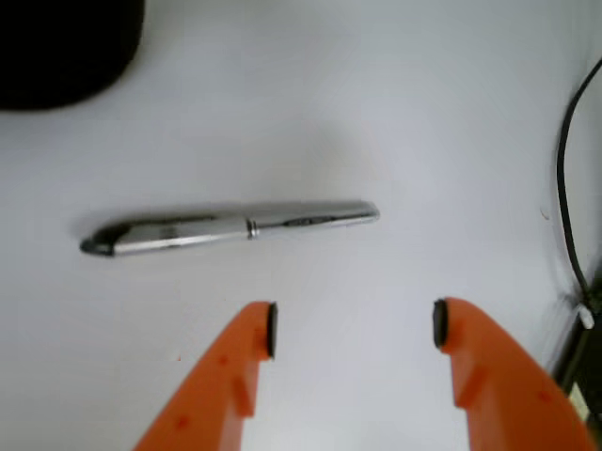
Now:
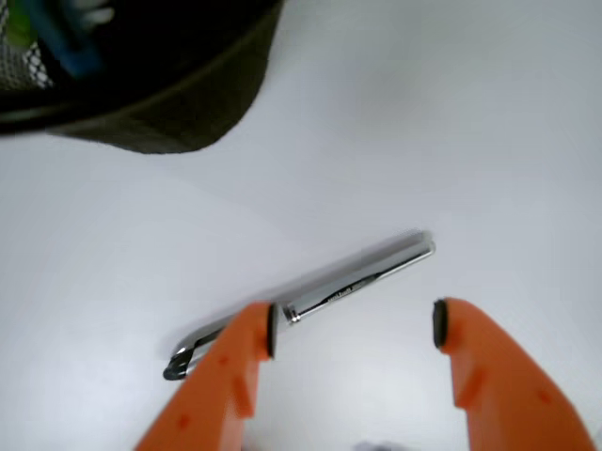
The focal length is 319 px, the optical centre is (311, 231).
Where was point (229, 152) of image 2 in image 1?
[81, 121]
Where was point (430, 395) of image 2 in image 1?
[312, 421]
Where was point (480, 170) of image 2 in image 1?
[348, 183]
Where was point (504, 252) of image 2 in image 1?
[373, 261]
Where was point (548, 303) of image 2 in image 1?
[415, 314]
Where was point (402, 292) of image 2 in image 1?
[280, 298]
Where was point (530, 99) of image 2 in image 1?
[384, 130]
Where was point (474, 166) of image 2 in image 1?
[343, 179]
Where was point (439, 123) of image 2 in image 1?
[311, 135]
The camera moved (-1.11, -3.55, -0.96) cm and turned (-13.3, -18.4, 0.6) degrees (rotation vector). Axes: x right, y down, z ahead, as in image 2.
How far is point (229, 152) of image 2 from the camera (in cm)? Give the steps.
Match in image 1: (81, 121)
Lens distortion: small
Corrected for the turn = (81, 121) rotated by (13.3, 18.4, -0.6) degrees = (195, 58)
Disparity in y = 58 − 152 = -94 px
Pixels from centre = 58 − 231 = -173 px
Depth = (focal length × move down − pixels from centre × move ahead) / disparity = (319 × (-3.55) − (-173) × (-0.96)) / (-94) = (-1132.45 − 166.08) / (-94) = -1298.53 / (-94) = 13.8 cm
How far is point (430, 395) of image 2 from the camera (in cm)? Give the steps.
Match in image 1: (312, 421)
Lens distortion: small
Corrected for the turn = (312, 421) rotated by (13.3, 18.4, -0.6) degrees = (415, 337)
Disparity in y = 337 − 395 = -58 px
Pixels from centre = 337 − 231 = 106 px
Depth = (focal length × move down − pixels from centre × move ahead) / disparity = (319 × (-3.55) − 106 × (-0.96)) / (-58) = (-1132.45 − (-101.76)) / (-58) = -1030.69 / (-58) = 17.8 cm
